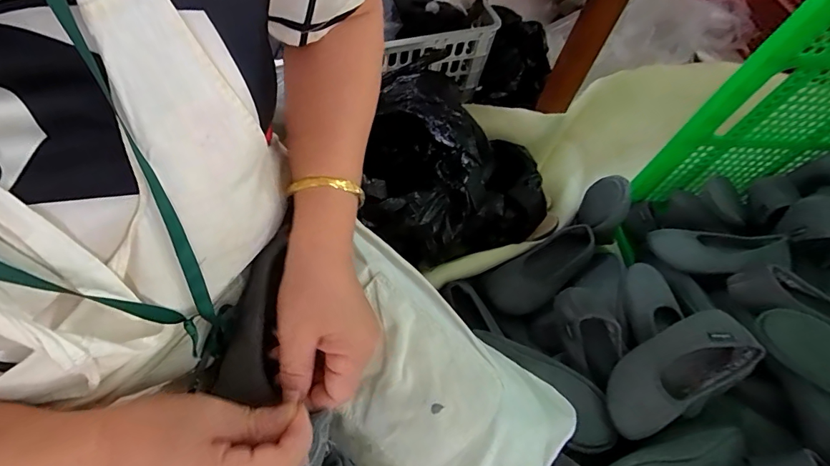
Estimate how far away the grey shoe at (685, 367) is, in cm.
62.5
